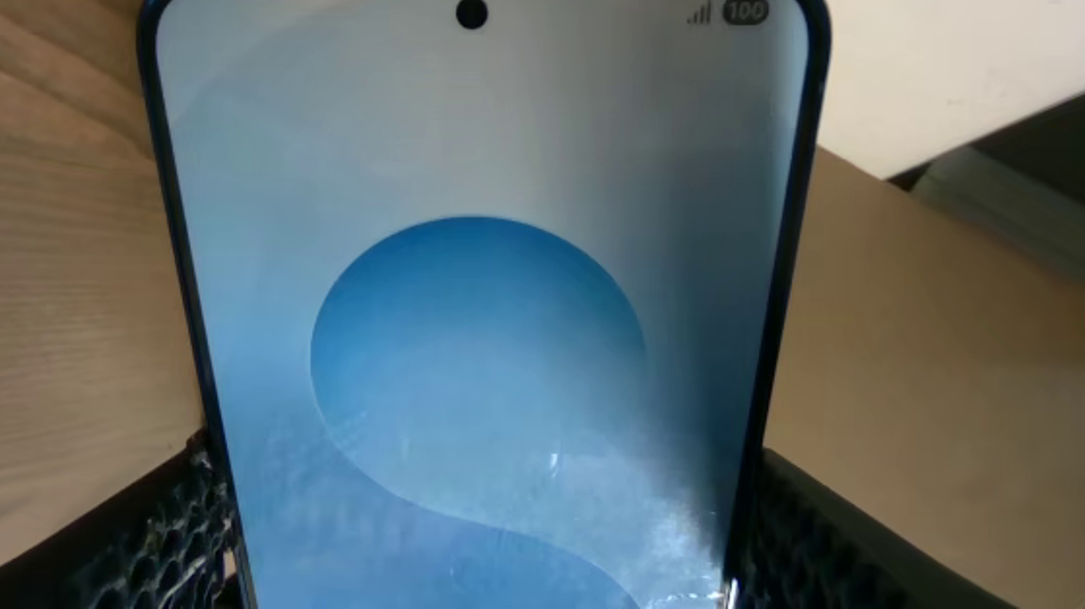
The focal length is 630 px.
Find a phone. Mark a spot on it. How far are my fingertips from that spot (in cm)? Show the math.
Where the fingertips would meet: pixel (480, 483), depth ≈ 9.5 cm
Phone: pixel (484, 146), depth ≈ 7.4 cm
Forward = object depth - fingertip depth = 7.4 - 9.5 = -2.1 cm
Right of the fingertips ≈ 0.1 cm
Down from the fingertips ≈ -4.7 cm
Distance = sqrt(forward^2 + right^2 + down^2) = sqrt((-2.1)^2 + 0.1^2 + (-4.7)^2) = 5.1 cm
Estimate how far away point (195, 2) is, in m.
0.07
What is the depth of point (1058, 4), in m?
0.39
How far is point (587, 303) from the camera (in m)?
0.08
